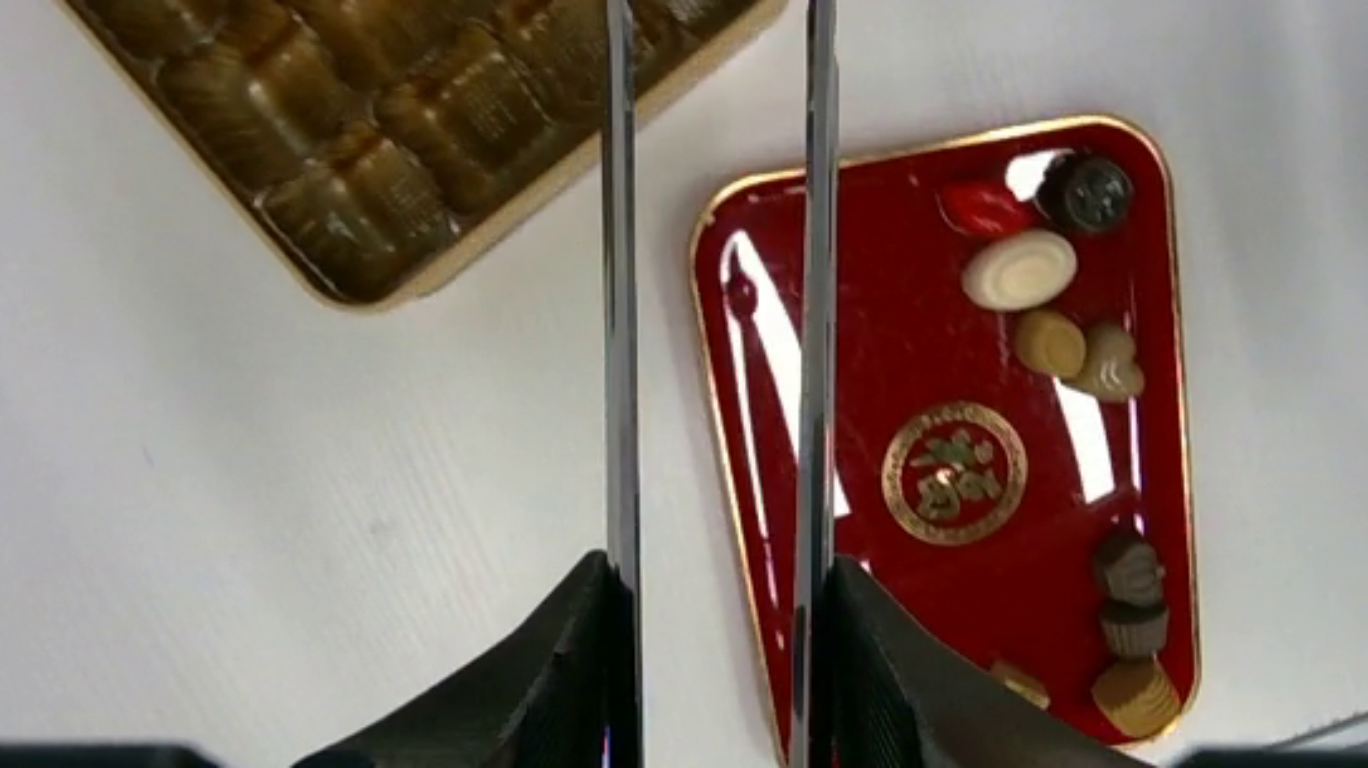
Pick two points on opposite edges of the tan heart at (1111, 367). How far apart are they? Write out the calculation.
True size ≈ 2.6 cm
Opposite edges: (1098, 400), (1126, 332)
Apparent size = √((1126 − 1098)² + (400 − 332)²) = 74 px
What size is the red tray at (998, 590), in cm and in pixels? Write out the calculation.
True size ≈ 20.6 cm
Opposite edges: (990, 134), (1023, 672)
Apparent size = √((1023 − 990)² + (672 − 134)²) = 539 px
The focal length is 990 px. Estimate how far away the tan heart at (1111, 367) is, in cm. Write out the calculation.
Depth = focal length × true size ÷ apparent size = 990 × 2.6 ÷ 74 = 34.8 cm
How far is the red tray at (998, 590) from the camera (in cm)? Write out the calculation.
Depth = focal length × true size ÷ apparent size = 990 × 20.6 ÷ 539 = 37.8 cm
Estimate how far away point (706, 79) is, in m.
0.332
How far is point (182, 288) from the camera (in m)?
0.337
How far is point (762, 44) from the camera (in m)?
0.330
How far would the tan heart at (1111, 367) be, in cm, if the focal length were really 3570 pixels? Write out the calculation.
Depth = focal length × true size ÷ apparent size = 3570 × 2.6 ÷ 74 = 125.4 cm
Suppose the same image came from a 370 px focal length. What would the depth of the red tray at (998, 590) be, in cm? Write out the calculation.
Depth = focal length × true size ÷ apparent size = 370 × 20.6 ÷ 539 = 14.1 cm
